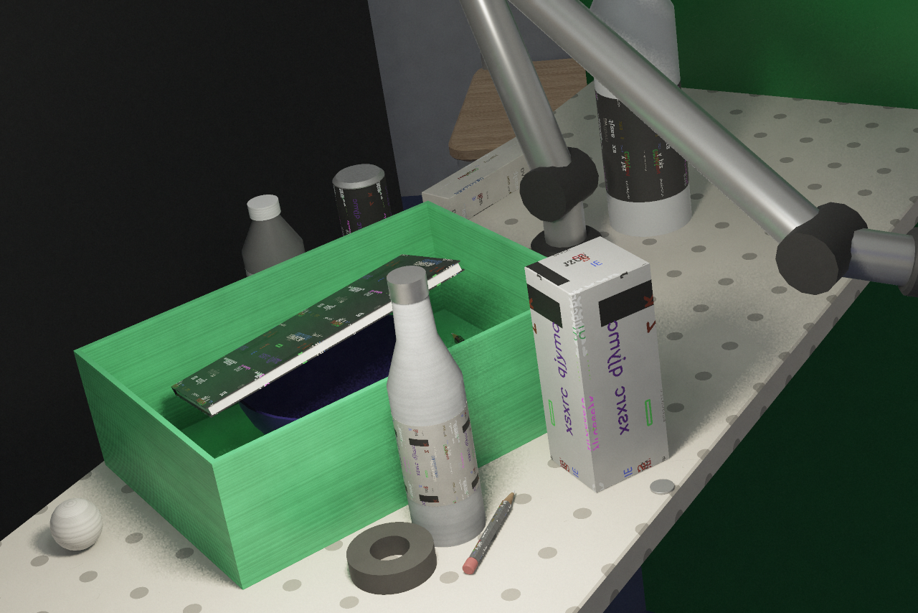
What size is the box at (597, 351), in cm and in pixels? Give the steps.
Actual span ~ 20.0 cm
Endpoints: (583, 243), (616, 482)
Span in pixels = sqrt((616 - 583)**2 + (482 - 243)**2) = 241 px
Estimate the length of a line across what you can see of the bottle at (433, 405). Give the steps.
Actual span ~ 5.9 cm
Endpoints: (391, 412), (466, 400)
Span in pixels = sqrt((466 - 391)**2 + (412 - 400)**2) = 76 px
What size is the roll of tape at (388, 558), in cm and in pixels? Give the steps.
Actual span ~ 6.8 cm
Endpoints: (349, 566), (434, 549)
Span in pixels = sqrt((434 - 349)**2 + (566 - 549)**2) = 87 px
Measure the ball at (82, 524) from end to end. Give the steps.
Actual span ~ 4.3 cm
Endpoints: (49, 524), (102, 524)
Span in pixels = 102 - 49 = 53 px
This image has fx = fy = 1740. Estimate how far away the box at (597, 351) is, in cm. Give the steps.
Distance from the camera = focal length * actual span / span in pixels = 1740 * 20.0 / 241 = 144.4 cm
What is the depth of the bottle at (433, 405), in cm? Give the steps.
Distance from the camera = focal length * actual span / span in pixels = 1740 * 5.9 / 76 = 135.1 cm
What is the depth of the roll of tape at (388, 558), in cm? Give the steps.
Distance from the camera = focal length * actual span / span in pixels = 1740 * 6.8 / 87 = 136.0 cm
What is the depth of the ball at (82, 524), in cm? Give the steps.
Distance from the camera = focal length * actual span / span in pixels = 1740 * 4.3 / 53 = 141.2 cm
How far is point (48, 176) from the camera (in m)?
1.964
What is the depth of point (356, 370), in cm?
161.3
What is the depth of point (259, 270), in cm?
165.7
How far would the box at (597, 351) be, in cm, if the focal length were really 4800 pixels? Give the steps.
Distance from the camera = focal length * actual span / span in pixels = 4800 * 20.0 / 241 = 398.3 cm
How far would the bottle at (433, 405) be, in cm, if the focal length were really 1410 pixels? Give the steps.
Distance from the camera = focal length * actual span / span in pixels = 1410 * 5.9 / 76 = 109.5 cm
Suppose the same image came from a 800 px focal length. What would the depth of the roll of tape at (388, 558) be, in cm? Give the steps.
Distance from the camera = focal length * actual span / span in pixels = 800 * 6.8 / 87 = 62.5 cm
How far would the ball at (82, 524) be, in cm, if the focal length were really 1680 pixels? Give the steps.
Distance from the camera = focal length * actual span / span in pixels = 1680 * 4.3 / 53 = 136.3 cm
